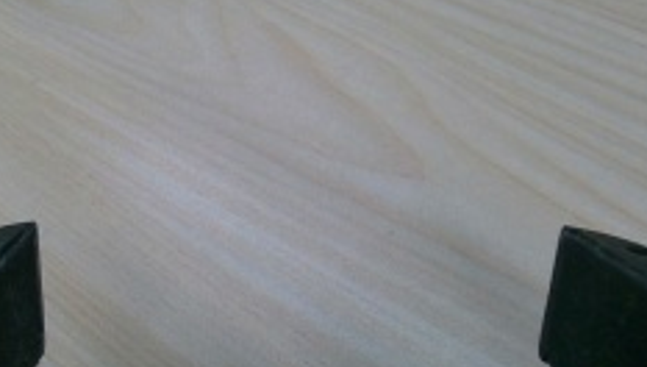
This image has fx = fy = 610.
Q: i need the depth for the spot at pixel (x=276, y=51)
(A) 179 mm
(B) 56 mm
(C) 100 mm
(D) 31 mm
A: (A) 179 mm
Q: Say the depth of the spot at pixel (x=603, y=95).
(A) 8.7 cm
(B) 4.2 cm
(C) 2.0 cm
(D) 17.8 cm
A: (D) 17.8 cm
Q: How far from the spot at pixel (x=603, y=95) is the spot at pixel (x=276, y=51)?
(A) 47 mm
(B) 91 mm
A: (B) 91 mm
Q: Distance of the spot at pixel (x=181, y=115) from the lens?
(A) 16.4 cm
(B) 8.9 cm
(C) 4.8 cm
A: (A) 16.4 cm
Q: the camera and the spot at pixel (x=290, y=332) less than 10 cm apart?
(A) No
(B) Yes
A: (A) No
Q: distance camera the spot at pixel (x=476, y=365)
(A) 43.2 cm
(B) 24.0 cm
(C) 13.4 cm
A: (C) 13.4 cm
